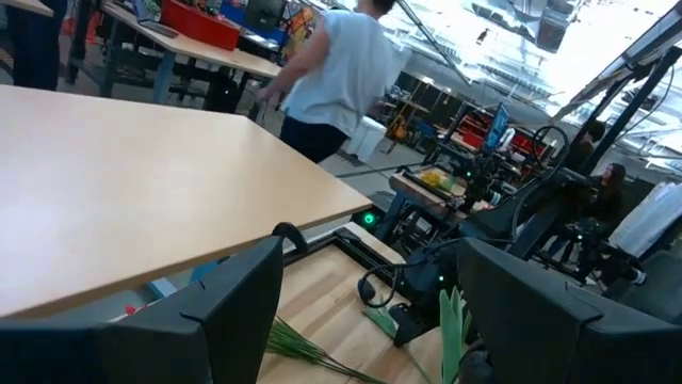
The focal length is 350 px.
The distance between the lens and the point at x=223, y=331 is 0.06 meters.
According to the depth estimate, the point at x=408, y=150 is 5.66 meters from the camera.
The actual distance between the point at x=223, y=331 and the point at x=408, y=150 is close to 5.75 meters.
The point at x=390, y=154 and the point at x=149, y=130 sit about 4.91 meters from each other.
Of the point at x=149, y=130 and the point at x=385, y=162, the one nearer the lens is the point at x=149, y=130.
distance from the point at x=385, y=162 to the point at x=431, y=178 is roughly 3.36 meters
